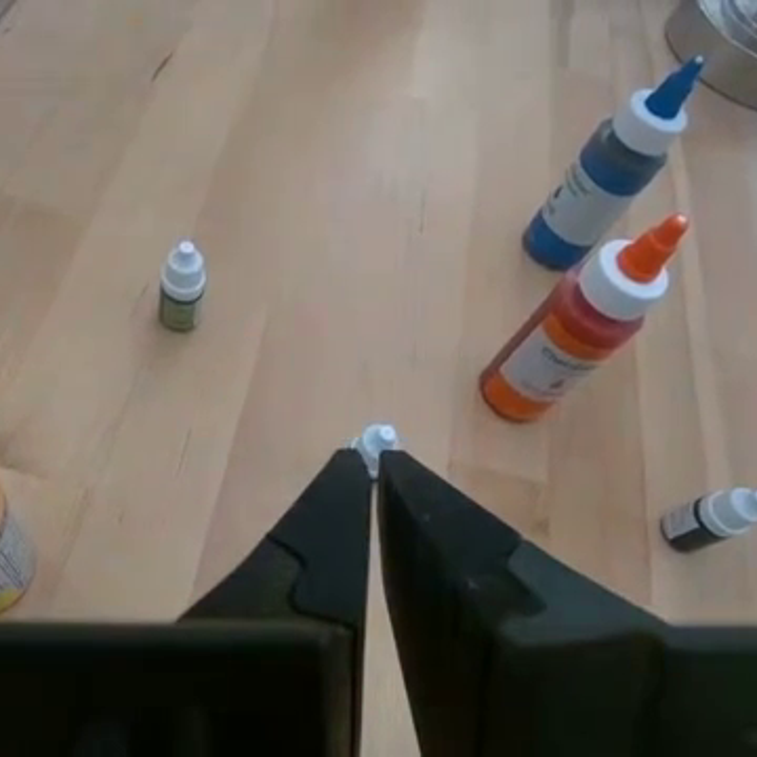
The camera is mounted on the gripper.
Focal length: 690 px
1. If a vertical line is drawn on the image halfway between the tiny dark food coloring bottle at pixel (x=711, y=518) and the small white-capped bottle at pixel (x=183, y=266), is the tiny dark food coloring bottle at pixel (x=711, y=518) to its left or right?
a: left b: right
b
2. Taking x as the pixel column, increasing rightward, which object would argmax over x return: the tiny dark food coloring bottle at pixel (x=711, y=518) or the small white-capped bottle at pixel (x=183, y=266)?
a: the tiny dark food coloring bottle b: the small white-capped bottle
a
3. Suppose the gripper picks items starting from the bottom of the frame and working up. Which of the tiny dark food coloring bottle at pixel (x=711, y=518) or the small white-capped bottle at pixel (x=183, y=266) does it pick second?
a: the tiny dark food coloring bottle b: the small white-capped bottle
b
